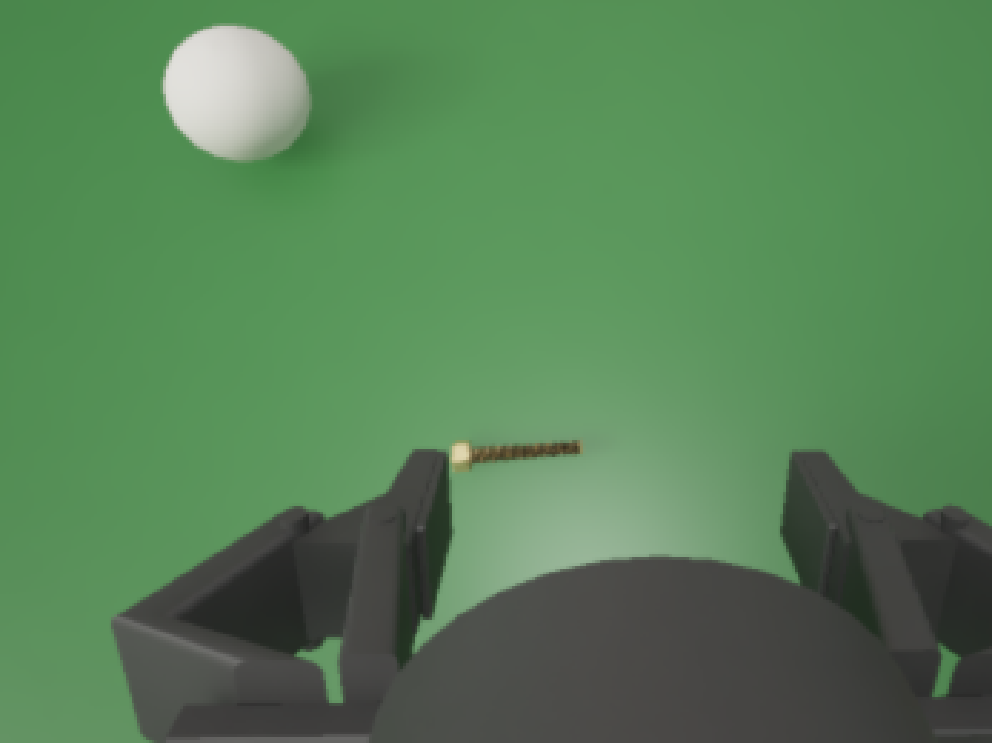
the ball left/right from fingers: Left 111 millimeters.
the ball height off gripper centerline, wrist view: Up 73 millimeters.
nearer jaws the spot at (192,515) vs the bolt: The bolt.
